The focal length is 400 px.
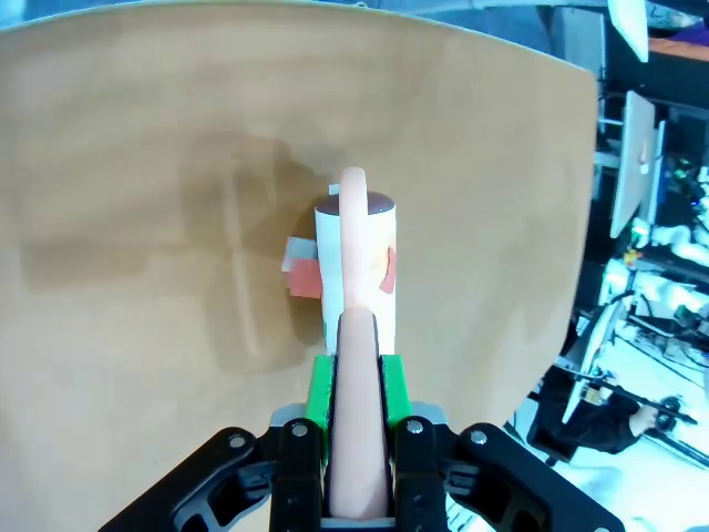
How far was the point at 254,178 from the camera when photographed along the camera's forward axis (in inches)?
7.53

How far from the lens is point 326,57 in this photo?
0.196 meters

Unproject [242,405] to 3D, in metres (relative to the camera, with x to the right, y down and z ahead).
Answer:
(-0.066, 0.079, 0.225)

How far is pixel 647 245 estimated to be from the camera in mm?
1895

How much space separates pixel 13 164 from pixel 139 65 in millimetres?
65

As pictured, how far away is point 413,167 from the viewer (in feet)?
0.895

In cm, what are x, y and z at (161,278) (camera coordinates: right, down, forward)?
(-8.9, 0.3, 17.2)

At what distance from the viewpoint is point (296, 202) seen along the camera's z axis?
0.214 m

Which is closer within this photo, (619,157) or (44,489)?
(44,489)

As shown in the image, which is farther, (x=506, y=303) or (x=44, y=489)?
(x=506, y=303)

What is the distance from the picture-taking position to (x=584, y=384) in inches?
67.43

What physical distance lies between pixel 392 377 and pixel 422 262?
0.623 ft

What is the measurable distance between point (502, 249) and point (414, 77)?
0.760ft

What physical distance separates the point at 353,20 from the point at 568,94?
0.413 metres

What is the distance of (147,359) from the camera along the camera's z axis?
0.176m

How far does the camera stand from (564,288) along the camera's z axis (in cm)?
66.3

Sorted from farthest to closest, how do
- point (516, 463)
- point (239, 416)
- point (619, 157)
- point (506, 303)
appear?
point (619, 157) → point (506, 303) → point (239, 416) → point (516, 463)
